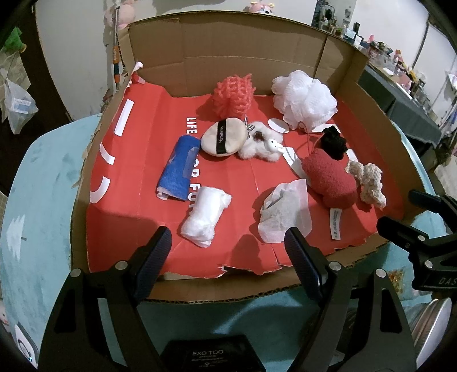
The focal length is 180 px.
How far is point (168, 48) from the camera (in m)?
0.17
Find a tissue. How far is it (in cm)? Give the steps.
Position in the image: (211, 202)
Endpoints: (192, 242), (217, 189)
Apparent span = √((217 − 192)² + (242 − 189)²) = 59 px
Real span ≈ 4.8 cm
Distance = focal length × real span / apparent span = 180 × 4.8 / 59 = 14.6 cm
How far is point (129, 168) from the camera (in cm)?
15.0
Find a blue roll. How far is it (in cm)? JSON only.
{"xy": [175, 178], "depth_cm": 15.6}
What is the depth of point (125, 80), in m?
0.16
